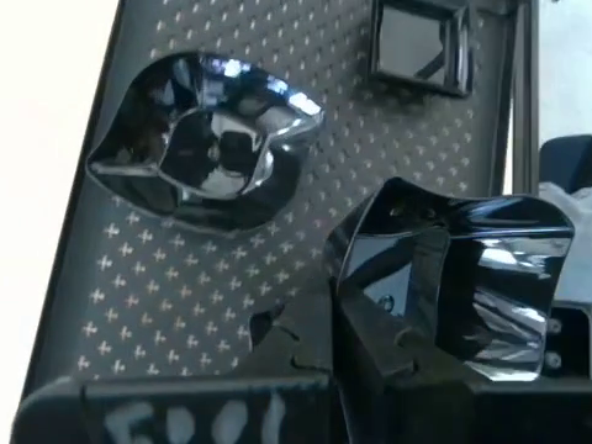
The range from the camera to the glossy black angular mini plate @ <480, 278> is 0.140 metres.
The distance between the lens and point <96, 252> is 0.190 metres.
The distance between the lens and point <276, 223> is 0.212 metres.
Measured from the camera, point <164, 151> is 0.193 metres away.
The vector from the glossy black angular mini plate @ <480, 278> to point <164, 151> has a length of 0.149 metres.
The camera sees point <83, 149> at a depth of 0.194 metres.
The photo places point <301, 327> at a depth of 0.076 metres.
As for point <567, 179> and point <94, 375>, the farther away is point <567, 179>.
